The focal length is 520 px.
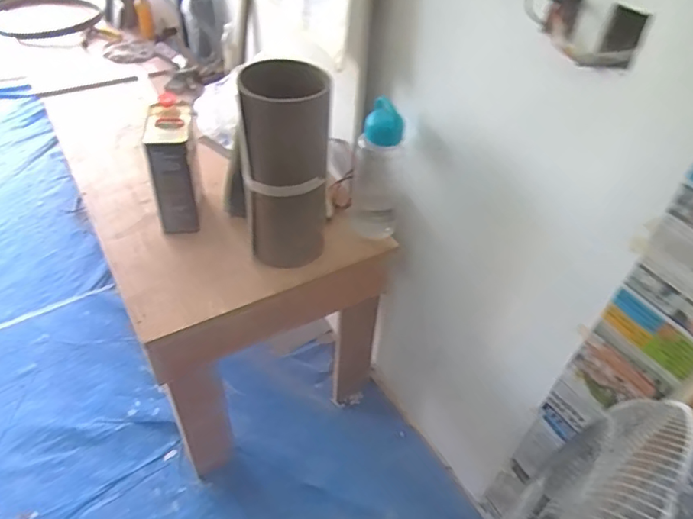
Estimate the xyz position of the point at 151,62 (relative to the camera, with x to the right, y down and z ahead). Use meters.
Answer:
(-0.677, -0.683, 1.806)

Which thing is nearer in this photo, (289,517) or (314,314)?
(314,314)

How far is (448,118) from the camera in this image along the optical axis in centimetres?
107.1

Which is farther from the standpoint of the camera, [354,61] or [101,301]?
[101,301]

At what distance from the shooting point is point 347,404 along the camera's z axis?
62.82 inches

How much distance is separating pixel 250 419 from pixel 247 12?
1.171 metres

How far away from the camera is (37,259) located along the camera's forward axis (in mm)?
1956

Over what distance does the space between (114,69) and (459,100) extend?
1.302 meters

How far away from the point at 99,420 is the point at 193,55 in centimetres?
123.9

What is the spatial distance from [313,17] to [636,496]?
1033mm

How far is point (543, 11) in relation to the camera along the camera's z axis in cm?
73.7

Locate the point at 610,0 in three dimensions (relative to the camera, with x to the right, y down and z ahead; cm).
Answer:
(33.8, -33.2, 66.4)

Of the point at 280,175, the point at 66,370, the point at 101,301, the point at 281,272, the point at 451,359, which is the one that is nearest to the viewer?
the point at 280,175

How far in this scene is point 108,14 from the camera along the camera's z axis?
189.2 centimetres

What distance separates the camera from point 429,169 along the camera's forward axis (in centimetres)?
116.3

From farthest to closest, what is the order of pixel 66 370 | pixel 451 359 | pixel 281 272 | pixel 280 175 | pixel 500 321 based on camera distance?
pixel 66 370, pixel 451 359, pixel 500 321, pixel 281 272, pixel 280 175

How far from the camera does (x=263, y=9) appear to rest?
1411mm

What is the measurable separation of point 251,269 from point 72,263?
1148 mm

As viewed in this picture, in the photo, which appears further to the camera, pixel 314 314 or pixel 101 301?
pixel 101 301

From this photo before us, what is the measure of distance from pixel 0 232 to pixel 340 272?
161.9 cm

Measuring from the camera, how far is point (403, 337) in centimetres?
153.2

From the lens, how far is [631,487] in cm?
51.6

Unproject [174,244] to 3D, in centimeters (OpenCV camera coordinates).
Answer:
(-39.1, -3.4, 118.4)
